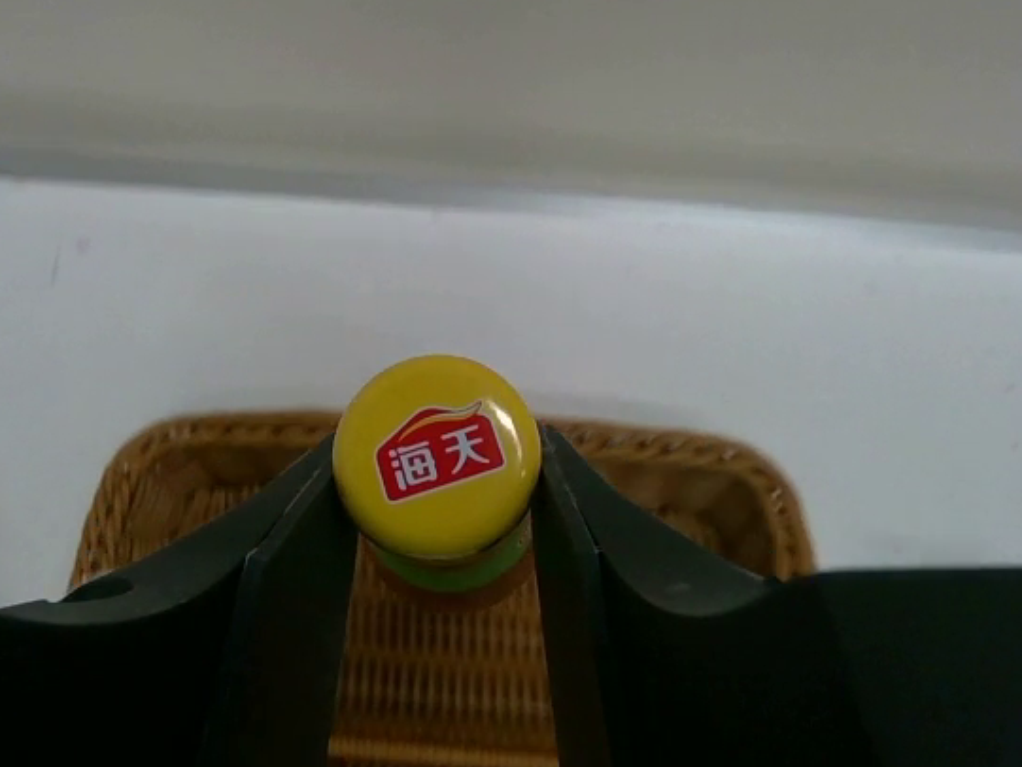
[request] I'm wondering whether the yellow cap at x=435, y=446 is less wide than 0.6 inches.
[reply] No.
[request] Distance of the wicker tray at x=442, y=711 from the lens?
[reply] 306 millimeters.
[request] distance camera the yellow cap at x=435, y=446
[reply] 113 millimeters.
